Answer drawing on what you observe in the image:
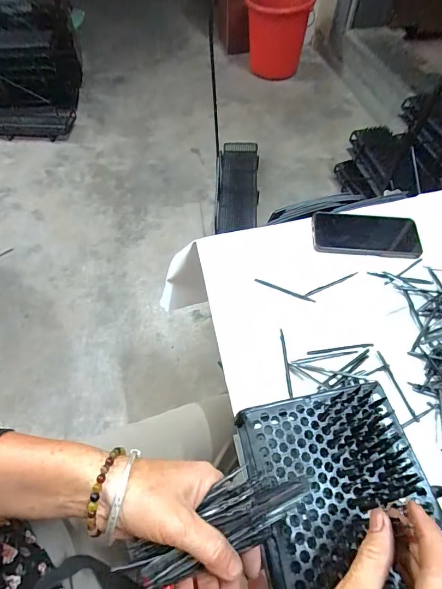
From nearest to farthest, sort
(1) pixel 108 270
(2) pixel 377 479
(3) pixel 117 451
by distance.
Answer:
(3) pixel 117 451, (2) pixel 377 479, (1) pixel 108 270

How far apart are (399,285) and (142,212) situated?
1.168 m

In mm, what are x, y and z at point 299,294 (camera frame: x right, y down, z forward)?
(111, 0, 495)

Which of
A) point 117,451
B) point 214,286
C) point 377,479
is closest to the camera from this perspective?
point 117,451

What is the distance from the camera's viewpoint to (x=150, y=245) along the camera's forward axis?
1.392m

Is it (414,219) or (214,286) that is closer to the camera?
(214,286)

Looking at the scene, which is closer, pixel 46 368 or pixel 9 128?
pixel 46 368

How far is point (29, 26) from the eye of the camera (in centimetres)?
139.4

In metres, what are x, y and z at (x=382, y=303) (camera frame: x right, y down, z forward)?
(0.227, 0.013, 0.488)

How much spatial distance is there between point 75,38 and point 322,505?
2596mm

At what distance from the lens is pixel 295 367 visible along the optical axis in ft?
1.436

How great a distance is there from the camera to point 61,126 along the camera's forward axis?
1.701 metres

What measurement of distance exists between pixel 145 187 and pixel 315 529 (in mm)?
1531

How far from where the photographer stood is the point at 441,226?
1.870 feet

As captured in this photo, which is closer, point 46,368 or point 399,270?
point 399,270

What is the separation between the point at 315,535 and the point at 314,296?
294 millimetres

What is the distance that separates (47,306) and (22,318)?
0.300 ft

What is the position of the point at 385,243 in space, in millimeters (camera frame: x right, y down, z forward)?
(256, -80, 542)

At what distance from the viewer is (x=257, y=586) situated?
731 millimetres

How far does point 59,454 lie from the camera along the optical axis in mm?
259

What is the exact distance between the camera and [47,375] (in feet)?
3.525

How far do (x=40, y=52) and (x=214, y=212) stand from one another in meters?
1.042

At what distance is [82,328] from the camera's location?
3.846 ft
